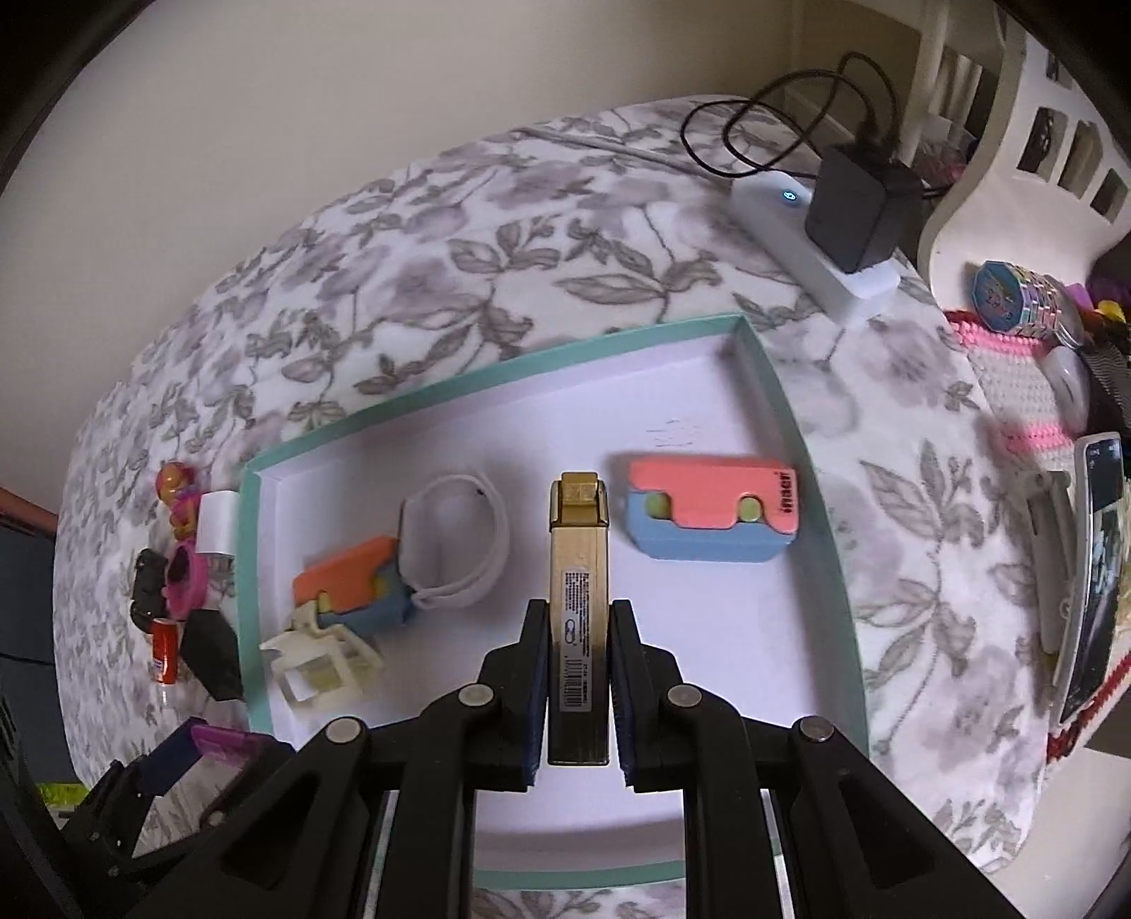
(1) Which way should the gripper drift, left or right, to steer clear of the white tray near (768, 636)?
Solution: left
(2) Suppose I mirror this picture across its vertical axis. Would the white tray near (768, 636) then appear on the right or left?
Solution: left
